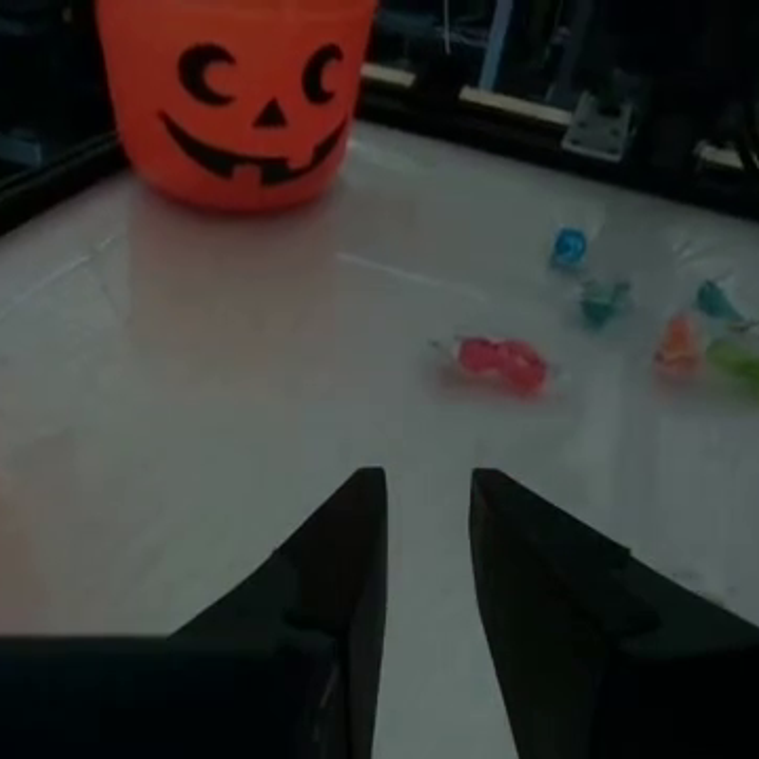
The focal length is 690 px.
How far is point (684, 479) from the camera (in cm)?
30.5
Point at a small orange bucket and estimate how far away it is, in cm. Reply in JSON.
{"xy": [230, 70], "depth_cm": 36.2}
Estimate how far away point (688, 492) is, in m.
0.299
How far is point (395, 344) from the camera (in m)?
0.356
